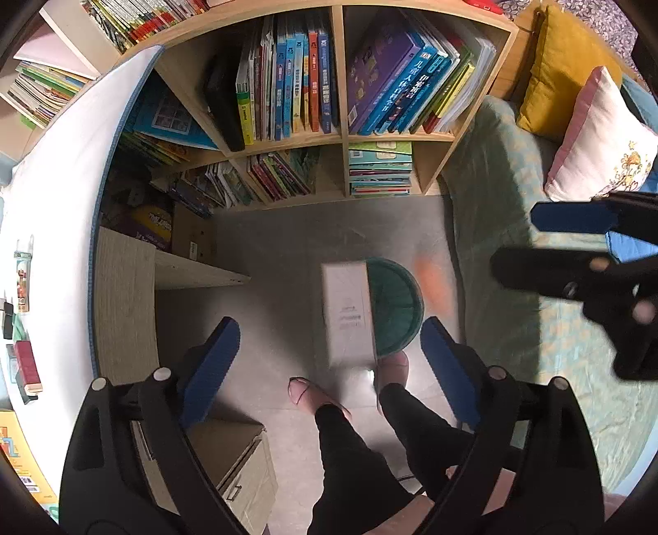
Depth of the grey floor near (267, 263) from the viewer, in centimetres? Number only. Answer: 91.1
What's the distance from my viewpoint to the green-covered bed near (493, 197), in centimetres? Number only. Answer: 56.3
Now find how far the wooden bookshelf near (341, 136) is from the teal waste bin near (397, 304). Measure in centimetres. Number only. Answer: 50.7
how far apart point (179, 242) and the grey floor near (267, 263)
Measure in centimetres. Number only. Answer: 33.8
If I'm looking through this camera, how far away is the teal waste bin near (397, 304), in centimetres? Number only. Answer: 75.4
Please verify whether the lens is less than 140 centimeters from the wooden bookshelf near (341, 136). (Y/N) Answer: Y
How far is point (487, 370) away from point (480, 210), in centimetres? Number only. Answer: 71.3
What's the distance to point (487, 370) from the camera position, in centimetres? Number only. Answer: 6.8
